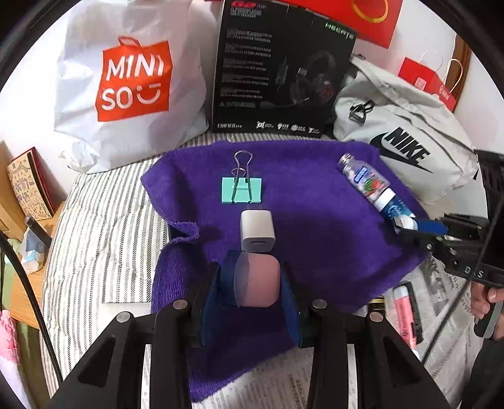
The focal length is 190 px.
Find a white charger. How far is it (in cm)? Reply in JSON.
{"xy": [256, 234], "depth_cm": 15.6}
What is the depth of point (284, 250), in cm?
17.8
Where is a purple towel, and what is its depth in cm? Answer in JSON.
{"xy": [315, 226], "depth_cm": 20.0}
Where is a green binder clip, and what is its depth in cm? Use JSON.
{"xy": [241, 189], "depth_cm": 19.9}
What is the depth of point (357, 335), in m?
0.060
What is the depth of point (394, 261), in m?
0.182
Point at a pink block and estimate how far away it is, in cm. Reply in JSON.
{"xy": [259, 280], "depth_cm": 10.7}
